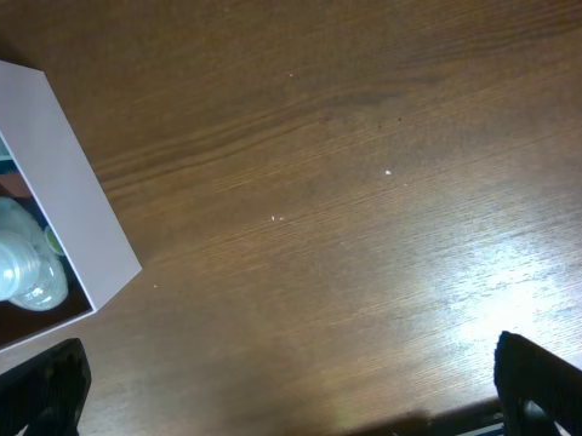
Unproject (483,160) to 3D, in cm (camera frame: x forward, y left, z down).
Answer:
(34.6, -16.7, -5.0)

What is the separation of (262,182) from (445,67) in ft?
0.594

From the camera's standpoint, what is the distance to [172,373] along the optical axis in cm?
38.3

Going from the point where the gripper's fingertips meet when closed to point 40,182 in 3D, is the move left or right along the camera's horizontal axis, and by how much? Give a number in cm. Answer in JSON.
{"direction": "left", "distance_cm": 16.8}

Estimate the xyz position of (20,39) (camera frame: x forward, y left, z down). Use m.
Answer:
(0.319, 0.228, -0.150)

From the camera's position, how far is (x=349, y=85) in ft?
1.088

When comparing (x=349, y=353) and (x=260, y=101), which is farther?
(x=349, y=353)

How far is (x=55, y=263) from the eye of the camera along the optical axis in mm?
256

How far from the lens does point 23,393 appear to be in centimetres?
7.3

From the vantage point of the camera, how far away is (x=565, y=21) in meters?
0.325

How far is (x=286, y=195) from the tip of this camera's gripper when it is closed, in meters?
0.260

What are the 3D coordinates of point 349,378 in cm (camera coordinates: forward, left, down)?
(38.6, -5.7, 15.7)

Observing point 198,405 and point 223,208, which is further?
point 198,405

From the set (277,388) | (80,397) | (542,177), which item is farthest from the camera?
(277,388)

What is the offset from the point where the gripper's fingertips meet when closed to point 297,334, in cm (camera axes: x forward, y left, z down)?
(28.1, -1.0, 7.7)

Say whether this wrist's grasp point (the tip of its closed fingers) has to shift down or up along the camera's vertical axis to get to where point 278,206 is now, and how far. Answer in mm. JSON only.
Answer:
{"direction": "up", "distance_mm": 45}

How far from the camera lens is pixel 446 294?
0.370 metres

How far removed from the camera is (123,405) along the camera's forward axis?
1.276 ft

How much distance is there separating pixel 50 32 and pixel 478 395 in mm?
513

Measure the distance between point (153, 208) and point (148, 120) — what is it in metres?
0.077

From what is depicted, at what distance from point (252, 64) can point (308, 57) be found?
1.84 inches

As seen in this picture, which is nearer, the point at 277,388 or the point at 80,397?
the point at 80,397

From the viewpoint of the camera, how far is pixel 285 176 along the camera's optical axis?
13.59 inches

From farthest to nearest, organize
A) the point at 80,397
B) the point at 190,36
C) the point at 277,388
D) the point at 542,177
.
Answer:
1. the point at 277,388
2. the point at 542,177
3. the point at 190,36
4. the point at 80,397

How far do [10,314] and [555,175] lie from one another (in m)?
0.490

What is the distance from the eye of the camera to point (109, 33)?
31.9 cm

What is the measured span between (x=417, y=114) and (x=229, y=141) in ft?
0.531
